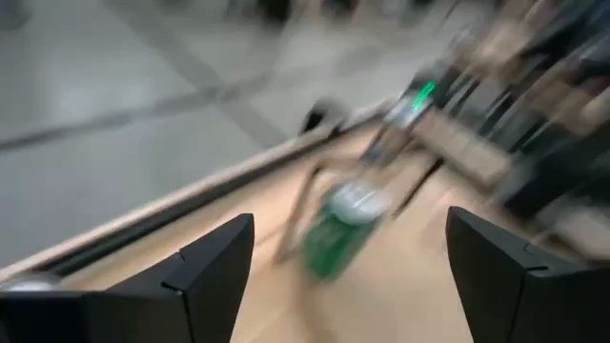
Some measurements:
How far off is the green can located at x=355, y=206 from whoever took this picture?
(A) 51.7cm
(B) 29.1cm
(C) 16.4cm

(B) 29.1cm

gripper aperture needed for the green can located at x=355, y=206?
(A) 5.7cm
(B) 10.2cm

(A) 5.7cm

